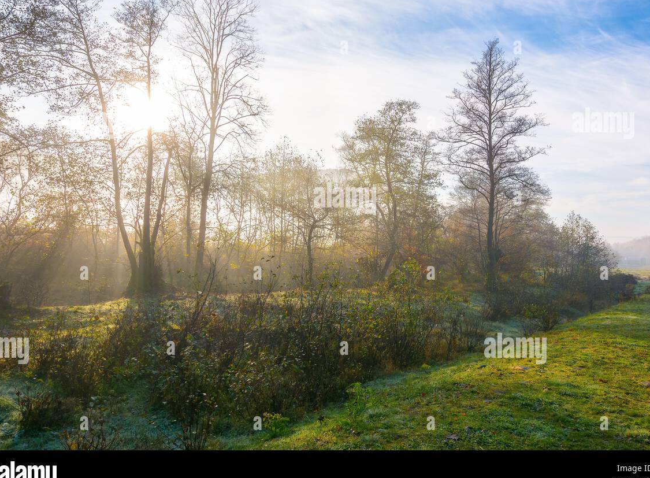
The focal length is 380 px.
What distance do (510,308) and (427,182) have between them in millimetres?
11354

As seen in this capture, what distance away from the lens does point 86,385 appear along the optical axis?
299 inches

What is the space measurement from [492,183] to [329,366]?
731 inches

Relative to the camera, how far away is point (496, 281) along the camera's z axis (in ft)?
70.0

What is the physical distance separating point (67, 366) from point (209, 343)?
8.84 ft

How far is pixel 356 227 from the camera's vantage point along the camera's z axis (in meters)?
23.8

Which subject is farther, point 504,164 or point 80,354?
point 504,164

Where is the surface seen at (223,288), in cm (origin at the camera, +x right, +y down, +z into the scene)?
(-542, 261, 2098)

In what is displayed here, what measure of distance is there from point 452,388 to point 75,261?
1330 inches

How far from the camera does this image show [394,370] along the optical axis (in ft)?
29.8

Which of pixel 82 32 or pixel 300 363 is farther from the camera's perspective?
pixel 82 32

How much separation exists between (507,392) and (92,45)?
71.0 ft

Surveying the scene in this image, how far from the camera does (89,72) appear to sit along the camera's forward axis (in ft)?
60.0

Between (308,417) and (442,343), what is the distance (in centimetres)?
543

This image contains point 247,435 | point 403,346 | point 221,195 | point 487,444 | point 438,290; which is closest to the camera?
point 487,444

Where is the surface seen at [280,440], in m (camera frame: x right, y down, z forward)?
(-0.59, 2.73, 5.35)

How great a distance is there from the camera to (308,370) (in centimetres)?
808

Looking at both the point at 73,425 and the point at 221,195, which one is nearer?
the point at 73,425

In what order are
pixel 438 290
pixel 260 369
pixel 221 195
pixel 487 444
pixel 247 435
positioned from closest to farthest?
pixel 487 444 < pixel 247 435 < pixel 260 369 < pixel 438 290 < pixel 221 195

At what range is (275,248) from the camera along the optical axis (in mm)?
37932

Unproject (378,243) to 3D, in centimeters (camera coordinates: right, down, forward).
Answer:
(357, 25, 2523)

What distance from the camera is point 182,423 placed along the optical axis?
228 inches

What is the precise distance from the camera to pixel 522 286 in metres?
22.5
